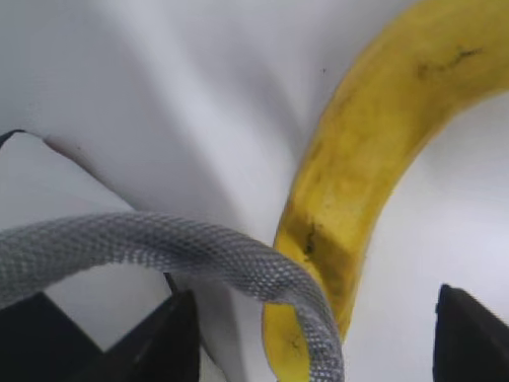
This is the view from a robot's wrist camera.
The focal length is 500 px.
fingertip distance (the banana at (455, 52)) (inches):
3.2
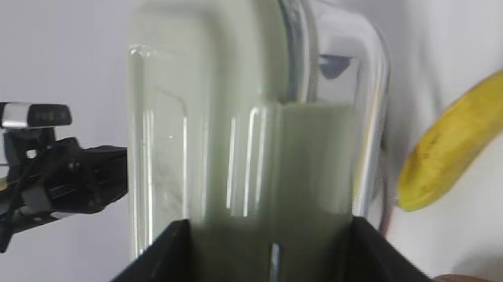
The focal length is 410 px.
fingertip distance (the banana at (501, 100)) (inches):
8.4
